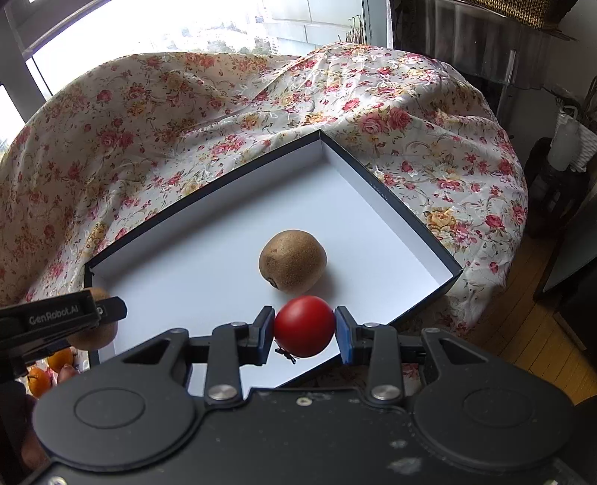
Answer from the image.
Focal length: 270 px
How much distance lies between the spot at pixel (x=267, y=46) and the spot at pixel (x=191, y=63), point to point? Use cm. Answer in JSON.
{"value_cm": 347.0}
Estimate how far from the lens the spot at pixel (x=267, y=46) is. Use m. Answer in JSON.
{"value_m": 2.990}
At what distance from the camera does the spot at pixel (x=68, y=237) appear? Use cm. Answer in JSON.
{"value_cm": 33.8}
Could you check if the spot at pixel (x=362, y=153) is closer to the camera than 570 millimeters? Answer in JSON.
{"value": true}
